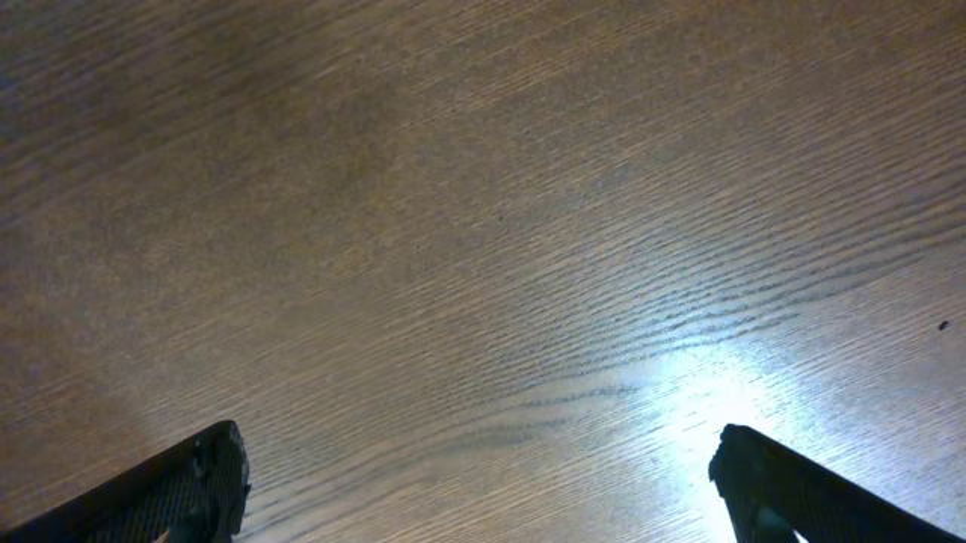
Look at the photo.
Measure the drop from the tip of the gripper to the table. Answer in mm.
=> I'd estimate 107 millimeters.
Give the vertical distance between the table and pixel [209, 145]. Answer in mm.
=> It's 0 millimeters up.
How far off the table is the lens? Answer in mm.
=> The camera is at 193 millimeters.
